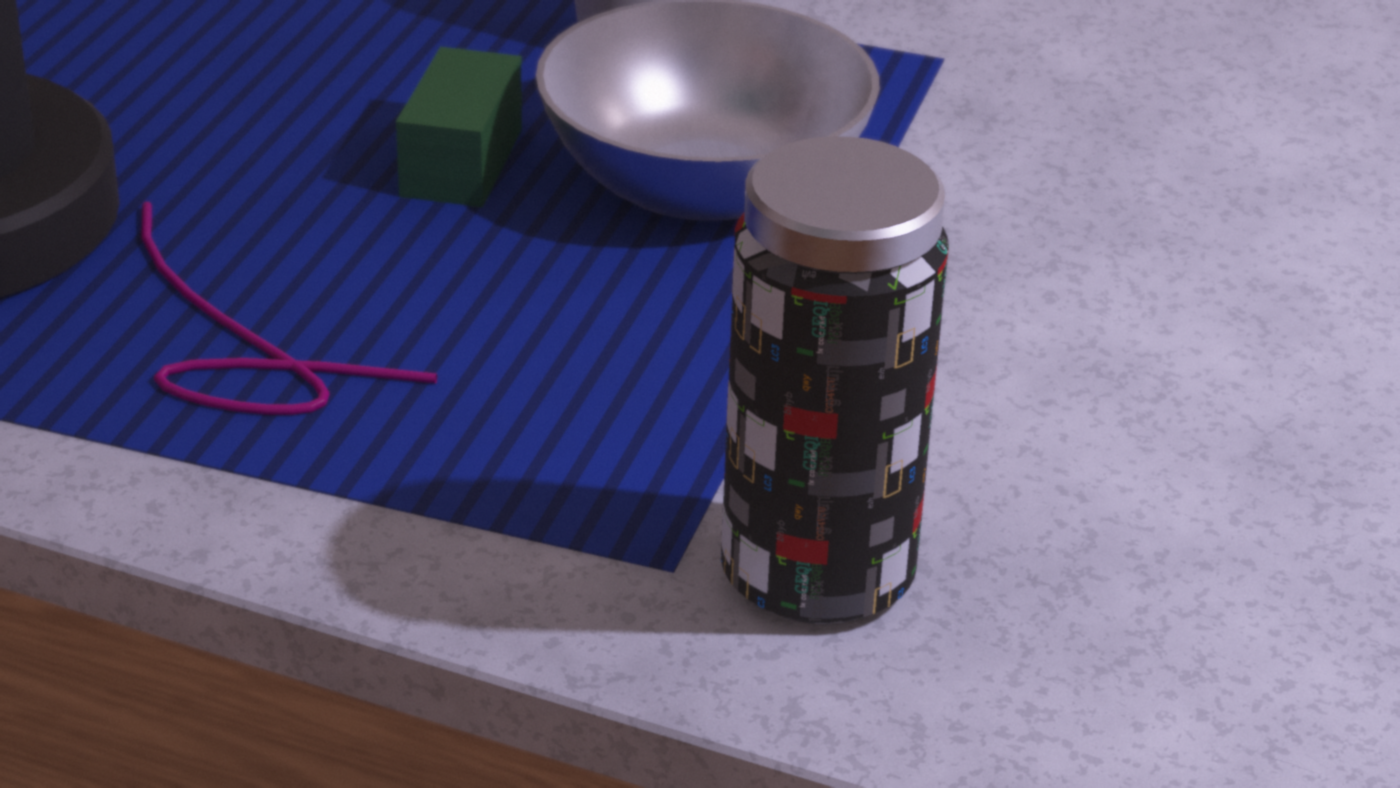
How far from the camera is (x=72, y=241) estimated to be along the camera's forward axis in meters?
1.011

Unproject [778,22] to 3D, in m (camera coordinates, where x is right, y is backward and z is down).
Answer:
(0.034, -1.114, -0.160)

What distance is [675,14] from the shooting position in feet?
3.668

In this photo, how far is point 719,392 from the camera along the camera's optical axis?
0.965 m

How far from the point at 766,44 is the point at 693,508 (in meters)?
0.286

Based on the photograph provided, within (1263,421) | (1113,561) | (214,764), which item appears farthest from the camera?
(214,764)

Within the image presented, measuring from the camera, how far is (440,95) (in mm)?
1072

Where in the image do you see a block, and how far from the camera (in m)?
(459,126), 1.051 m

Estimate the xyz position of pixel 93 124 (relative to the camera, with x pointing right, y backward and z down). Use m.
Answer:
(-0.245, -1.045, -0.109)

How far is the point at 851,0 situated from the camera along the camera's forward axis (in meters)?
1.238

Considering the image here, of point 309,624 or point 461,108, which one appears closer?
point 309,624

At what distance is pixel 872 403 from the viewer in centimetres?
80.3

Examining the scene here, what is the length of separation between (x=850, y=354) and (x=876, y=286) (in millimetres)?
24

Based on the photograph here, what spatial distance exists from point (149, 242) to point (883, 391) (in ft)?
1.196

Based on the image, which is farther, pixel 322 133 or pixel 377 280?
pixel 322 133

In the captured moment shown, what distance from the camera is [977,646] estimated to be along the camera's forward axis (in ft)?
2.796

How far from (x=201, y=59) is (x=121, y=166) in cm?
9.9

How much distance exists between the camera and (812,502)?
82.3 centimetres
